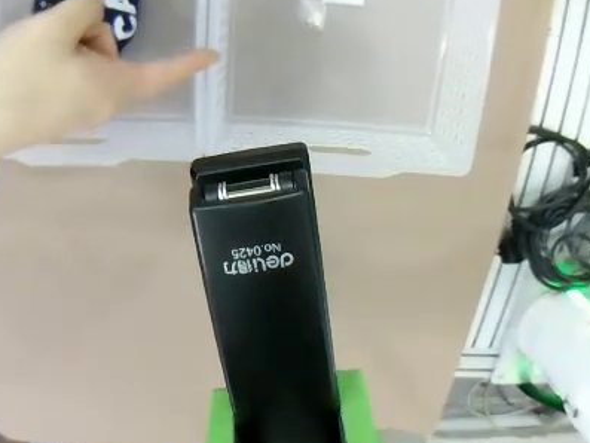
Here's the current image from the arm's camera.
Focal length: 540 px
Report the depth value at the stapler @ column 269, row 326. -> 123 millimetres.
Point column 289, row 104 or point column 562, row 241: which one is nearer the camera? -> Should be point column 289, row 104.
Nearer to camera: point column 106, row 107, or point column 422, row 376? -> Point column 106, row 107 is closer.
